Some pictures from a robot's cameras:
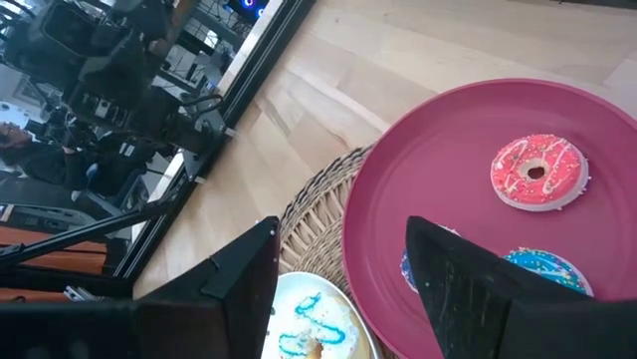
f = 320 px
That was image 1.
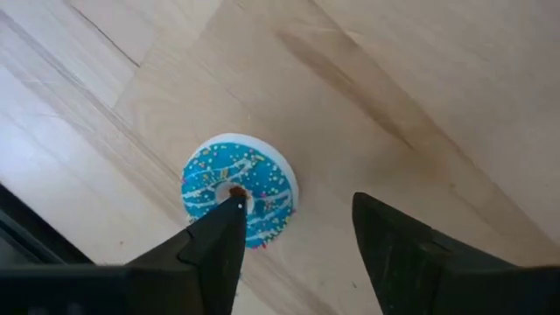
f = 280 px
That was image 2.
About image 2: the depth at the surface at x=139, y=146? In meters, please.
Somewhere near 0.134 m.
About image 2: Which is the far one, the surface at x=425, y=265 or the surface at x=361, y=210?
The surface at x=361, y=210 is the more distant one.
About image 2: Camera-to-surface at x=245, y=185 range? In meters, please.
I'd estimate 0.105 m.
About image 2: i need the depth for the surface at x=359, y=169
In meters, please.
Around 0.114 m.
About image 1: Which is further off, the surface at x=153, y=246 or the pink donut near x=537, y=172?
The surface at x=153, y=246 is farther.
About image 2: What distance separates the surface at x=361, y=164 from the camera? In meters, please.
The depth is 0.113 m.
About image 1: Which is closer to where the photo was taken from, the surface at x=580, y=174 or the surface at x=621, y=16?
The surface at x=580, y=174, it seems.
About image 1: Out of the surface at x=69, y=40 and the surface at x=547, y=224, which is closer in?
The surface at x=547, y=224 is nearer the lens.
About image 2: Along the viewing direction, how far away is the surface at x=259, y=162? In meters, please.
Estimated at 0.102 m.
